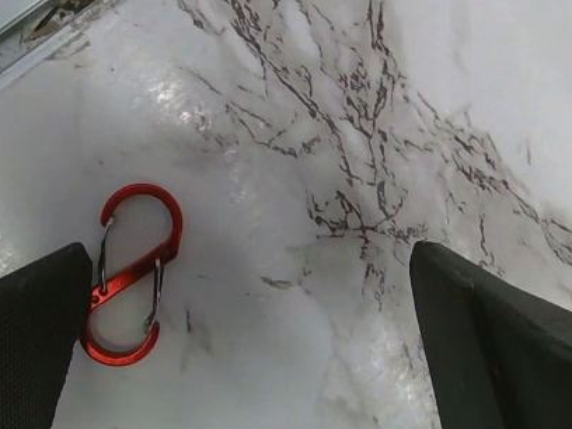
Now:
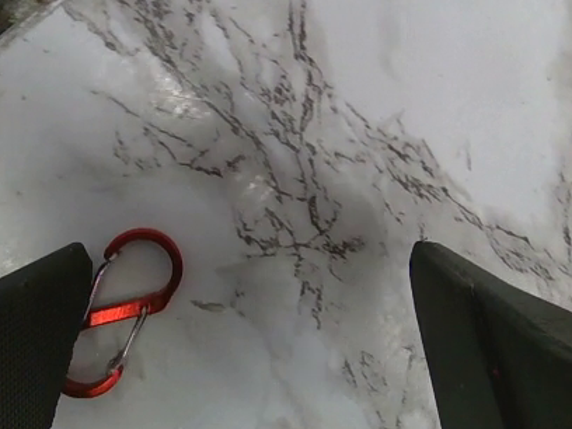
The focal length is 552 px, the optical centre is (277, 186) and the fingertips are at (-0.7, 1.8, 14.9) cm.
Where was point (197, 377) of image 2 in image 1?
[261, 352]
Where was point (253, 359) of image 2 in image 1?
[315, 337]
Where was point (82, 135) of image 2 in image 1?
[165, 108]
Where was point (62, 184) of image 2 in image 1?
[144, 155]
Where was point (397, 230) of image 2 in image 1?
[459, 219]
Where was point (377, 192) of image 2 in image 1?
[442, 181]
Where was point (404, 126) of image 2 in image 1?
[470, 119]
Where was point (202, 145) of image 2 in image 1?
[280, 125]
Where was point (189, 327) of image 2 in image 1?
[257, 302]
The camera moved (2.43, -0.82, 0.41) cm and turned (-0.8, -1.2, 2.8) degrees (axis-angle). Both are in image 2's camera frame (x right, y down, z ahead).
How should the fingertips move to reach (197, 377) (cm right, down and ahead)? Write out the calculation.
Same point in image 1: (261, 352)
Lens distortion: small
Without the rotation = (261, 352) rotated by (0.8, 1.2, -2.8) degrees = (281, 344)
Parallax in x = 281 − 197 = 84 px
Pixels from centre = 281 − 277 = 4 px
Depth = (focal length × move right − pixels from centre × move ahead) ÷ parallax = (552 × 2.43 − 4 × 0.41) ÷ 84 = (1341.36 − 1.64) ÷ 84 = 1339.72 ÷ 84 = 15.9 cm
Right of the camera = (x − centre x) × depth ÷ focal length = (197 − 277) × 15.9 ÷ 552 = -2.3 cm
Down from the camera = (y − centre y) × depth ÷ focal length = (377 − 186) × 15.9 ÷ 552 = 5.5 cm
Offset = (right, down, depth) − fingertips = (-2.3, 5.5, 15.9) − (-0.7, 1.8, 14.9) = (-1.6, 3.7, 1.0) cm
Between the fingers? no
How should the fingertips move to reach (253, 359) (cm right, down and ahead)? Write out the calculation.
Same point in image 1: (315, 337)
Lens distortion: small
Without the rotation = (315, 337) rotated by (0.8, 1.2, -2.8) degrees = (334, 327)
Parallax in x = 334 − 253 = 81 px
Pixels from centre = 334 − 277 = 57 px
Depth = (focal length × move right − pixels from centre × move ahead) ÷ parallax = (552 × 2.43 − 57 × 0.41) ÷ 81 = (1341.36 − 23.37) ÷ 81 = 1317.99 ÷ 81 = 16.3 cm
Right of the camera = (x − centre x) × depth ÷ focal length = (253 − 277) × 16.3 ÷ 552 = -0.7 cm
Down from the camera = (y − centre y) × depth ÷ focal length = (359 − 186) × 16.3 ÷ 552 = 5.1 cm
Offset = (right, down, depth) − fingertips = (-0.7, 5.1, 16.3) − (-0.7, 1.8, 14.9) = (0.0, 3.3, 1.4) cm
Between the fingers? no
